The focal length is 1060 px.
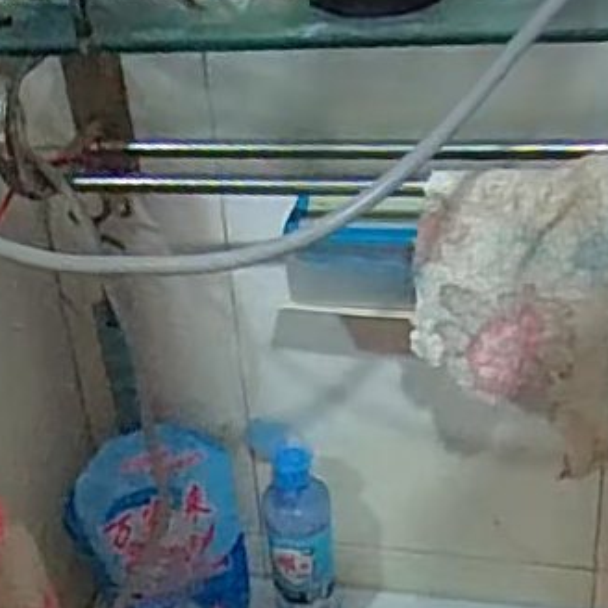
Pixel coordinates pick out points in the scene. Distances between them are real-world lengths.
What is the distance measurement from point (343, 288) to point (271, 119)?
4.87 inches

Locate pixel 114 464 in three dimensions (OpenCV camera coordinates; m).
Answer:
(-0.132, 0.111, 0.730)

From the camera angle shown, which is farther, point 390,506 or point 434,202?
point 390,506

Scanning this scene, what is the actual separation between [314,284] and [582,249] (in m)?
0.158

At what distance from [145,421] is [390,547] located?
219 millimetres

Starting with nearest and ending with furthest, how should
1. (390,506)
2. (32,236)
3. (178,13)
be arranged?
(178,13) < (32,236) < (390,506)

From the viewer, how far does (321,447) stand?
78.1 cm

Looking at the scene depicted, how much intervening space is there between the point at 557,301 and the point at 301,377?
0.756 feet

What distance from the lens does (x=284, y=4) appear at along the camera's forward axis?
51.4cm

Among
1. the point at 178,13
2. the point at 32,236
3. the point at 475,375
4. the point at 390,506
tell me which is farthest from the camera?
the point at 390,506

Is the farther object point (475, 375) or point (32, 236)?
point (32, 236)

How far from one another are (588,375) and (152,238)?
299mm

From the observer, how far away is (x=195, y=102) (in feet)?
2.181

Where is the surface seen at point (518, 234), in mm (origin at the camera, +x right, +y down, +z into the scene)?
(108, -36, 544)

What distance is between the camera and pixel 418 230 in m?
0.576

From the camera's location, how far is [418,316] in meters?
0.613

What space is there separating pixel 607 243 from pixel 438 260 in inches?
3.48

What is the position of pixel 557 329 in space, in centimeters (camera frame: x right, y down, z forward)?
(13.8, 1.3, 58.9)

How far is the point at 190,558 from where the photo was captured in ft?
2.521

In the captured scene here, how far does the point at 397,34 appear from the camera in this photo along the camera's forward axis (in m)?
0.495

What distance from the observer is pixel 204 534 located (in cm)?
76.9

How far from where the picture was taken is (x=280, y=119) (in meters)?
0.664

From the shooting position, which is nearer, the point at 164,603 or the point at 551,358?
the point at 551,358
